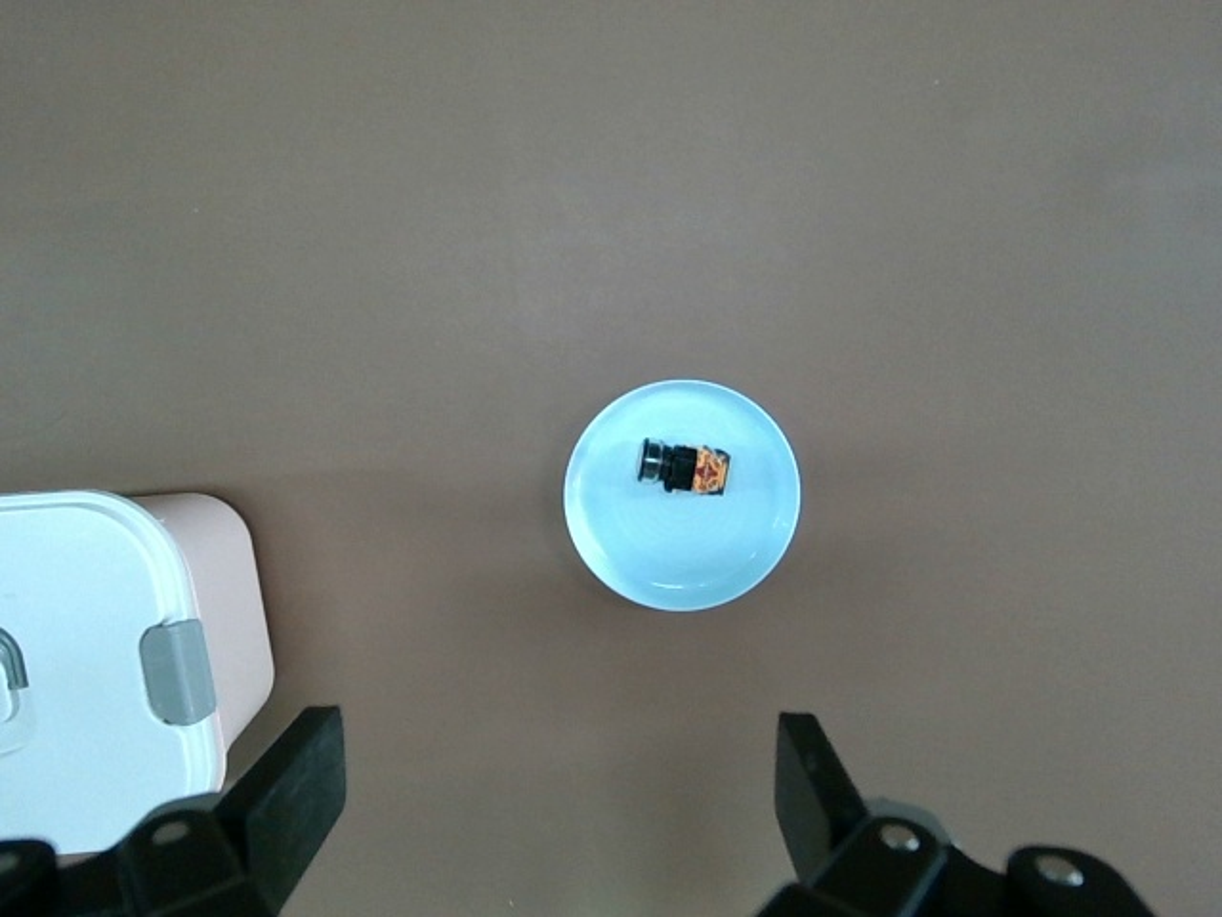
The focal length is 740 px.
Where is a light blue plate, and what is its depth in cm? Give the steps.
Position in the image: (682, 554)
Opposite edges: (564, 495), (800, 495)
Span in pixels = 800 - 564 = 236 px
True span ~ 18.6 cm
Distance = focal length * true span / span in pixels = 740 * 18.6 / 236 = 58.3 cm
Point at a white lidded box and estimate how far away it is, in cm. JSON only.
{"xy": [96, 652], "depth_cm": 45.7}
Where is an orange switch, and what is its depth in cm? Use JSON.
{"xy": [688, 465], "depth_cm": 57.0}
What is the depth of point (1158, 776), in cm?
62.7
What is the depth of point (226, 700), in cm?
49.8
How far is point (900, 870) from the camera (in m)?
0.10
